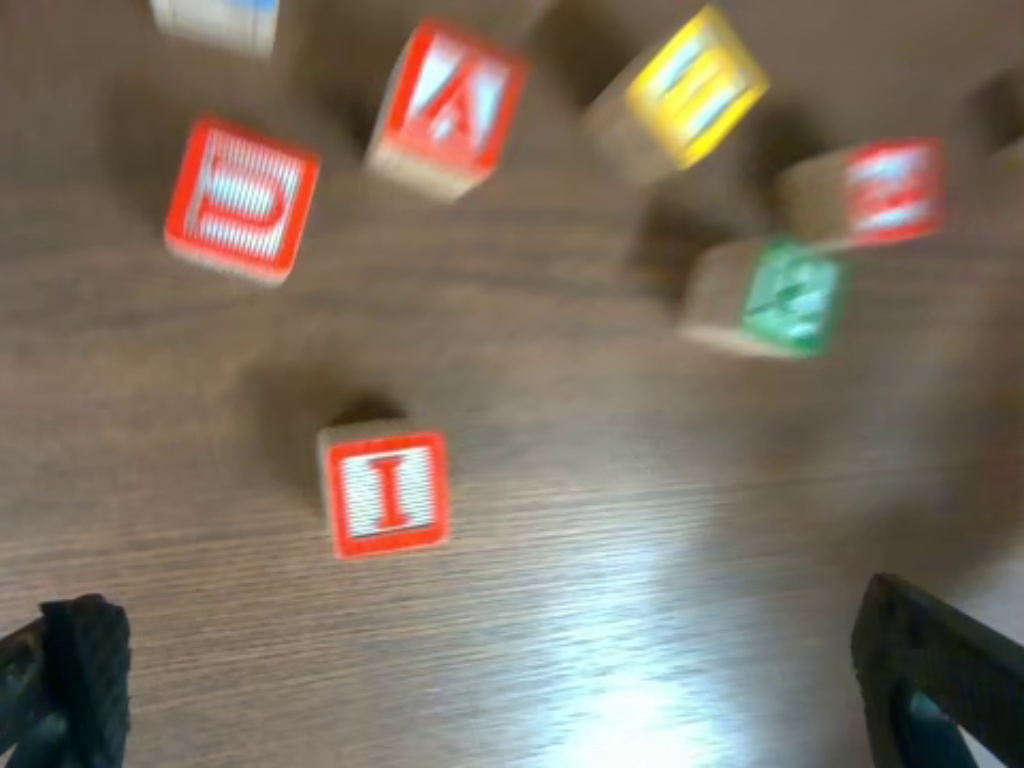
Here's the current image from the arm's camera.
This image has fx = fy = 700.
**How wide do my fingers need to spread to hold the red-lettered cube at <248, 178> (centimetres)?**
3.0

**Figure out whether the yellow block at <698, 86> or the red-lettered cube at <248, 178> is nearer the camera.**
red-lettered cube

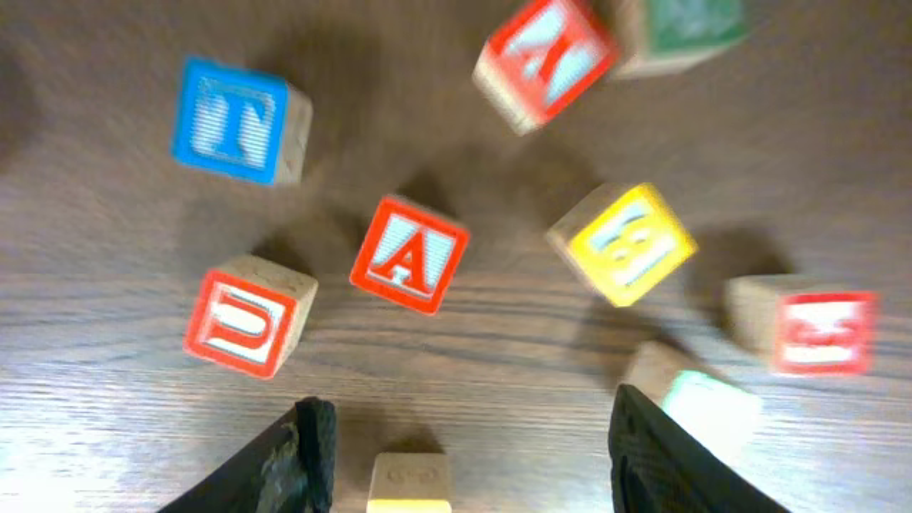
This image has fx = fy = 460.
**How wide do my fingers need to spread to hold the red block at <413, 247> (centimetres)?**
2.9

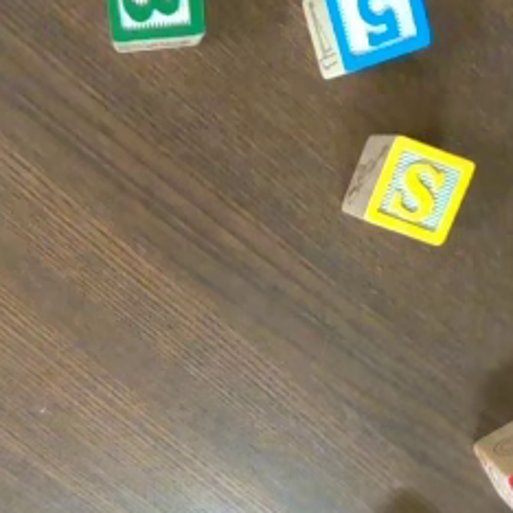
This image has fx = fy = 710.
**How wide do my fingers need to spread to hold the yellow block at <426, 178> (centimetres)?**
2.9

